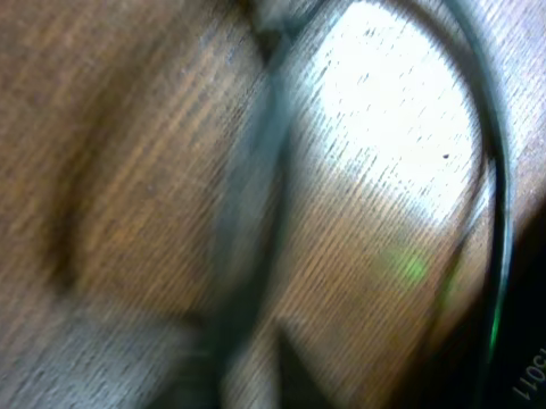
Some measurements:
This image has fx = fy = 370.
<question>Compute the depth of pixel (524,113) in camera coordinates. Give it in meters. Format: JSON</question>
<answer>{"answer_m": 0.129}</answer>
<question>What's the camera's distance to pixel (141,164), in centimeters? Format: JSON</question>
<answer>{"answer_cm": 8.2}</answer>
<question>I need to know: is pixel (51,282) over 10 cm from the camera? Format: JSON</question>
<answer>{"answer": false}</answer>
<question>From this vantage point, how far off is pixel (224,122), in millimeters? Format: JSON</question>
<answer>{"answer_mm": 87}</answer>
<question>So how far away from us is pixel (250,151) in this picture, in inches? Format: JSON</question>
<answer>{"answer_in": 3.6}</answer>
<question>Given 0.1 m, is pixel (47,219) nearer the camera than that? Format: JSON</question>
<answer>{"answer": true}</answer>
